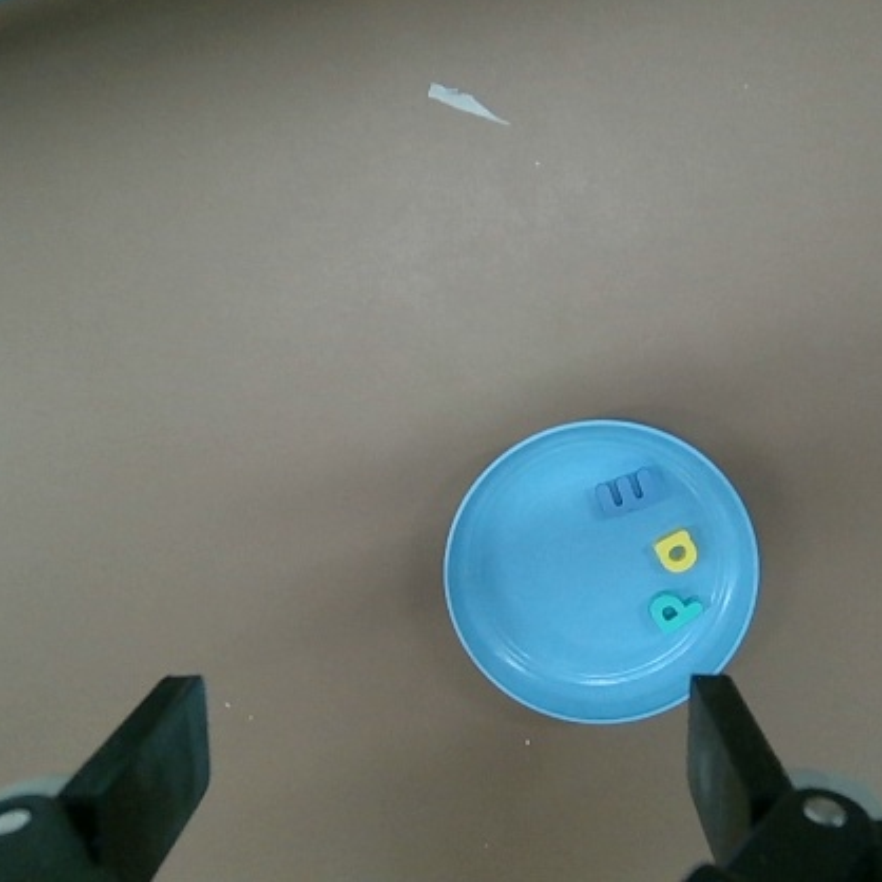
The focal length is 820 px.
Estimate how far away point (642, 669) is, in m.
0.533
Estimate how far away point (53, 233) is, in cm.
52.3
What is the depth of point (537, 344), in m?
0.524
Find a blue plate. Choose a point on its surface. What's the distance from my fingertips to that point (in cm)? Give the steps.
Where the fingertips would meet: at (451, 694), depth ≈ 16.4 cm
Blue plate: at (602, 560), depth ≈ 53.0 cm
Forward = object depth − fingertip depth = 53.0 − 16.4 = 36.6 cm
Right of the fingertips ≈ 7.5 cm
Down from the fingertips ≈ 5.1 cm
Total distance = √(forward² + right² + down²) = √(36.6² + 7.5² + 5.1²) = 37.7 cm
